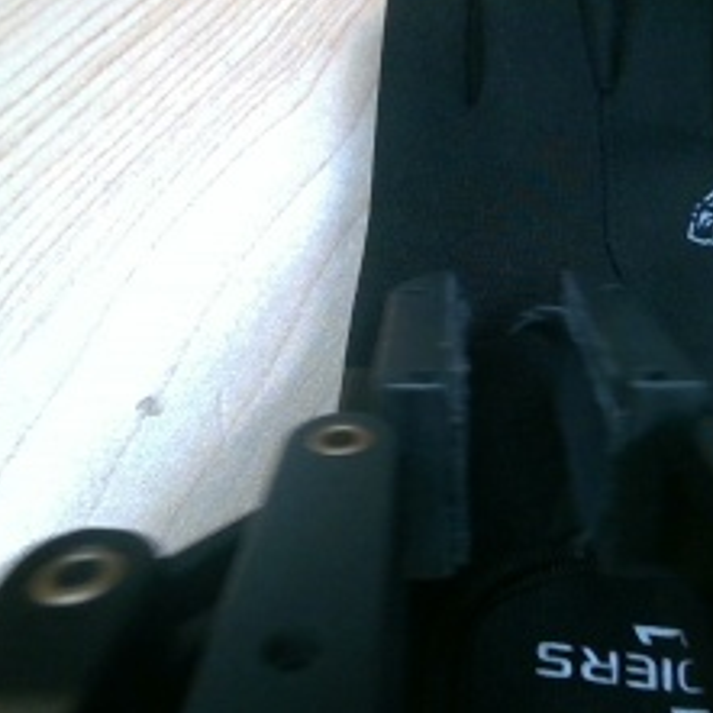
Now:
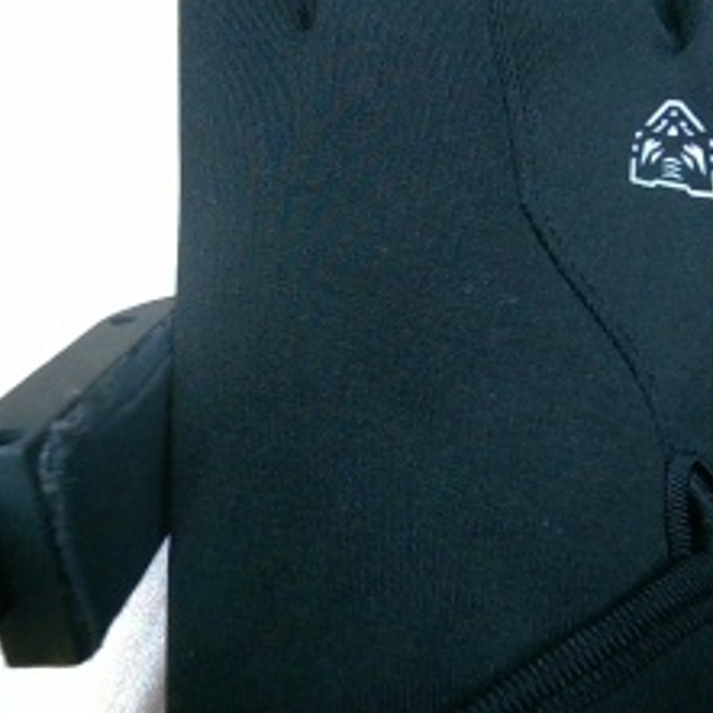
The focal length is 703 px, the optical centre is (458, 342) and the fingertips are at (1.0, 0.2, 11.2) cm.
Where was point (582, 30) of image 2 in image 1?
[662, 131]
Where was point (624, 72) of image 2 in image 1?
[689, 163]
